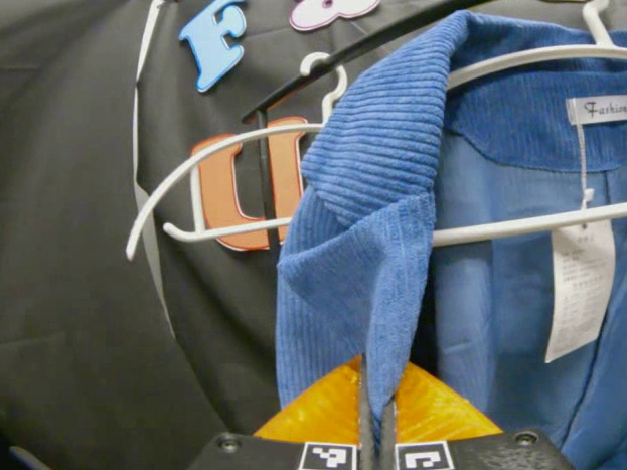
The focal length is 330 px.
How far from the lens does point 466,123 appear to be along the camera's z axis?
0.111 m

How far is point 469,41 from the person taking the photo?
96 mm

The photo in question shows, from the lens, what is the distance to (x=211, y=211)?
69.2 centimetres

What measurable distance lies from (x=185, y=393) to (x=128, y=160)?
2.219 feet

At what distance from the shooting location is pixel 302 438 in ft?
0.241

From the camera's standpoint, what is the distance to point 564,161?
0.107m

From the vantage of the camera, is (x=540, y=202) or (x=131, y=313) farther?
(x=131, y=313)

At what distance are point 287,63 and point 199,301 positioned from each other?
64.7 centimetres

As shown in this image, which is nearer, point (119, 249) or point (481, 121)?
point (481, 121)

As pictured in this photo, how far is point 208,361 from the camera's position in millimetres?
774

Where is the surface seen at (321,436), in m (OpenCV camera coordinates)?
(-0.001, 0.064, 0.074)

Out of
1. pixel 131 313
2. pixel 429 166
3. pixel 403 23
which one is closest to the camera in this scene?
pixel 429 166

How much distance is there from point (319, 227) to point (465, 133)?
72 millimetres

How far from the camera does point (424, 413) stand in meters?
0.081

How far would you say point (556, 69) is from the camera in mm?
92

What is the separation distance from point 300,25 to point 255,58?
13.3 centimetres

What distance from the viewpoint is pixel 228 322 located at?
28.82 inches

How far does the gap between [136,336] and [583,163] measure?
847 millimetres

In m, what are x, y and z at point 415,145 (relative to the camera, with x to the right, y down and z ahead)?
(0.031, -0.032, 0.092)

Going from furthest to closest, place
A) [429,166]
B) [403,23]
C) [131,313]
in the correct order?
[131,313]
[403,23]
[429,166]

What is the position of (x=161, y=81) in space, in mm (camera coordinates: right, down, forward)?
(-432, -446, 702)

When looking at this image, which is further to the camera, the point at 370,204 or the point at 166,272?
the point at 166,272

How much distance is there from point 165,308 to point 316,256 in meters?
0.793
